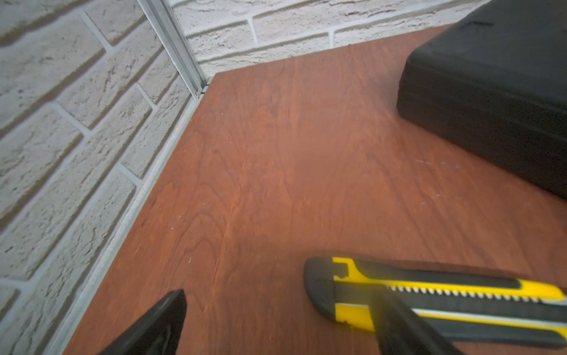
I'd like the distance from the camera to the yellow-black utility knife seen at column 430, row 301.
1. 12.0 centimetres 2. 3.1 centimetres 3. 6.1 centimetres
1
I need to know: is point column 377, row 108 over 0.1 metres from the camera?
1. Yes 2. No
1
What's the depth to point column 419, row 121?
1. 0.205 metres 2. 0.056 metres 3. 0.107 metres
1
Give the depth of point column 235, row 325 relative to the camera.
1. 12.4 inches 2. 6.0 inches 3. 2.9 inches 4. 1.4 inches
2
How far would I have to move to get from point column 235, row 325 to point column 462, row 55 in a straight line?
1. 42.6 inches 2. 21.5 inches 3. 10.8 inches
3
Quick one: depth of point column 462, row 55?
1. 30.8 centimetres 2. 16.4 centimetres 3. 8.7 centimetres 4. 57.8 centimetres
2
